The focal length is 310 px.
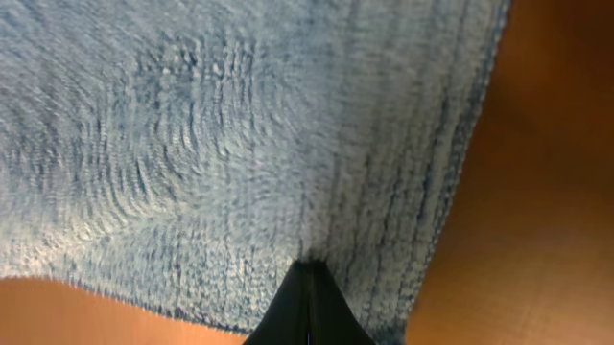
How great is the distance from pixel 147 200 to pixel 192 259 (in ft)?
0.07

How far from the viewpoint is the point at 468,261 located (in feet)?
0.29

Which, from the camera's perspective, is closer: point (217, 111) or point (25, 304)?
point (217, 111)

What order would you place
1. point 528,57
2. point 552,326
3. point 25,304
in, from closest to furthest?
point 528,57, point 552,326, point 25,304

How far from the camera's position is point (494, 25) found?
6.8cm

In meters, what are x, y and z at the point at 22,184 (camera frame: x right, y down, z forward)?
(-0.091, 0.004, 0.100)

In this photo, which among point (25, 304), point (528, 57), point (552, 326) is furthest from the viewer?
point (25, 304)

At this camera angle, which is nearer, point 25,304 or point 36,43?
point 36,43

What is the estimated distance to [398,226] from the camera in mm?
87

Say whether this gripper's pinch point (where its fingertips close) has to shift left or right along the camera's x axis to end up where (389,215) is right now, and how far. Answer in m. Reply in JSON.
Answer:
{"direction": "right", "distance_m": 0.024}

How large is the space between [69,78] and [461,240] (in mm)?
121

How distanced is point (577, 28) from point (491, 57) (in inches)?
0.64

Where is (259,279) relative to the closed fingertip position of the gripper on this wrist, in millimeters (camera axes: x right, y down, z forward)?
(-14, -1, 2)

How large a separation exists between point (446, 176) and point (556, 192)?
27 mm

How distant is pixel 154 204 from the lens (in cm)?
9.5

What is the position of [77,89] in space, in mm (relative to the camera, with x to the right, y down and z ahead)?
(-66, -24, 90)

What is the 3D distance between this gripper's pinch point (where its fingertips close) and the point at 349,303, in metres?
0.02

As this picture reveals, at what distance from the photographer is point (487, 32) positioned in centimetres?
6.8

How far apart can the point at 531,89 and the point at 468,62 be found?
0.049ft

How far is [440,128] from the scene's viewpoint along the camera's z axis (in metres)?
0.08

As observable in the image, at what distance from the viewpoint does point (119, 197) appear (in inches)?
3.78

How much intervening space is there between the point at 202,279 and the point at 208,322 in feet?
0.06

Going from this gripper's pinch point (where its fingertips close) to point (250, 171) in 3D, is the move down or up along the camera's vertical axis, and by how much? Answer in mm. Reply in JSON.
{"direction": "up", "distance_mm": 35}

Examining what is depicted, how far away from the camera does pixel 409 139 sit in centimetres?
7.9

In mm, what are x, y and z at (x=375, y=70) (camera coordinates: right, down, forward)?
(18, -25, 76)

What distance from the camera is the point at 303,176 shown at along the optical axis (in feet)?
0.28

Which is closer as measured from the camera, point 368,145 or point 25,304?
point 368,145
